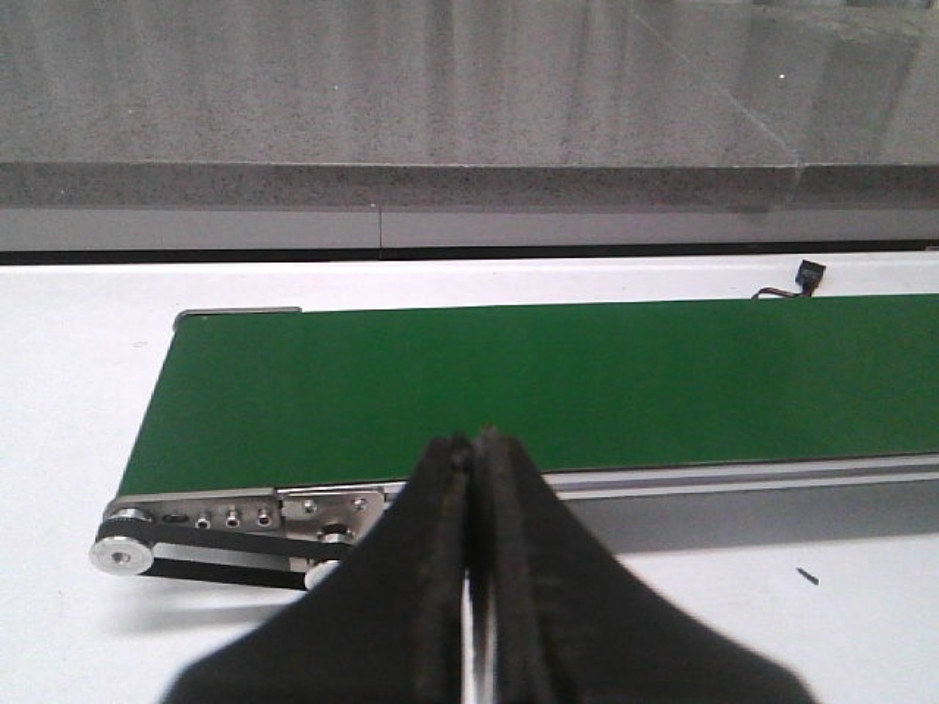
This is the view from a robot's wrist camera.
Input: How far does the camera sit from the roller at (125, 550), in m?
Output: 0.331
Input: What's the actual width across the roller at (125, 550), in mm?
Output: 27
